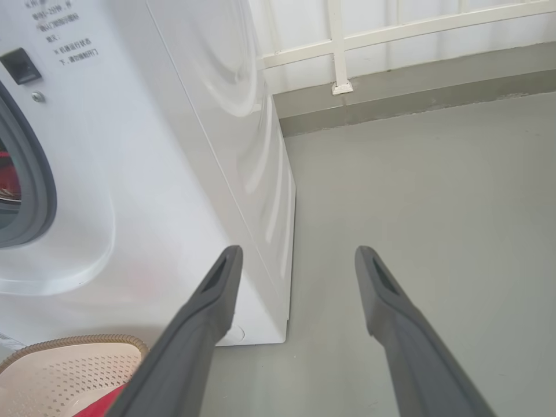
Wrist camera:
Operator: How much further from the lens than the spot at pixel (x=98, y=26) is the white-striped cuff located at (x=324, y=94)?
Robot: The camera can't see the white-striped cuff from here.
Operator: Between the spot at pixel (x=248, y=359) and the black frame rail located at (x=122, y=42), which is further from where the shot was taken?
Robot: This image doesn't seem to have a black frame rail in it.
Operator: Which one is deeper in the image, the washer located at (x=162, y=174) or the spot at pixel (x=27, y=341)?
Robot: The spot at pixel (x=27, y=341) is farther.
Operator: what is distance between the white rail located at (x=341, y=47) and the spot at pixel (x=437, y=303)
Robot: That's roughly 28.3 inches.
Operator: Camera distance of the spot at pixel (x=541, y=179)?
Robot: About 21.0 inches from the camera.
